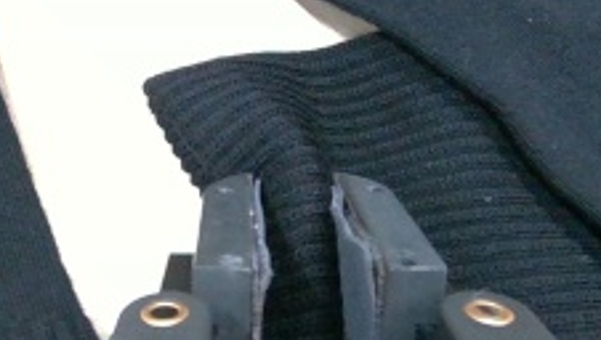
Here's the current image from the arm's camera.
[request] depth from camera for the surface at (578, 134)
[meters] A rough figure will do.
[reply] 0.11
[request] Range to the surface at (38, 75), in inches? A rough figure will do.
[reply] 5
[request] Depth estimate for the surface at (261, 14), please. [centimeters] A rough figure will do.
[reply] 14
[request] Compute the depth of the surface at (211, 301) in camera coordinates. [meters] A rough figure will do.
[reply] 0.07
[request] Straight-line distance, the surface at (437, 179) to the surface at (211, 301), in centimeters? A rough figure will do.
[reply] 5
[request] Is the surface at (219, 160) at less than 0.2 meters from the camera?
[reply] yes
